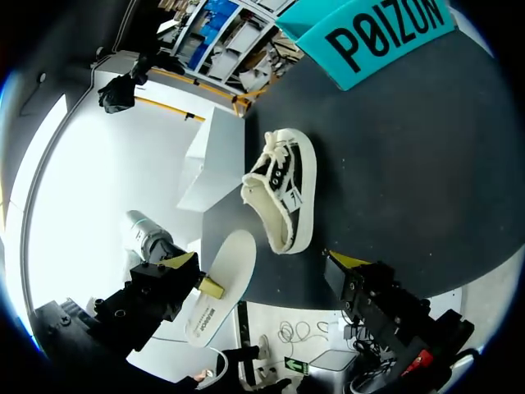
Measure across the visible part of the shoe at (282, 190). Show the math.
Real size: about 13.7 cm
Opposite edges: (241, 188), (314, 193)
Size in pixels = sqrt((314 - 241)^2 + (193 - 188)^2) = 73 px
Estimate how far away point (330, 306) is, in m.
0.231
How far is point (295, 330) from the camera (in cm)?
103.8
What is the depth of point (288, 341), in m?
1.049
